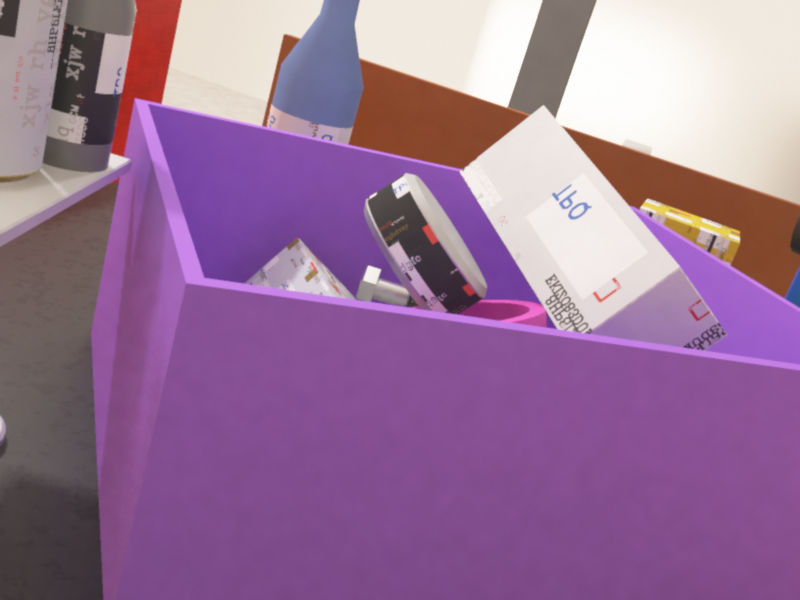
Prompt: I'm wondering how far the can at (424, 247) is from the box at (584, 242). Give it in mm.
Response: 100 mm

Prompt: How far away from the viewer does the spot at (755, 457) sit? Give it in mm.
Response: 464 mm

Prompt: What's the camera depth reading for the spot at (745, 426)? Give it in mm.
Response: 452 mm

Prompt: Estimate depth: the spot at (99, 350). Give it in mm.
Response: 572 mm

Prompt: How far does the can at (424, 247) lie from the point of view of this shot? Give it in mm.
Response: 484 mm

Prompt: Looking at this photo, what's the depth of the box at (584, 242)? Give it in mm.
Response: 520 mm

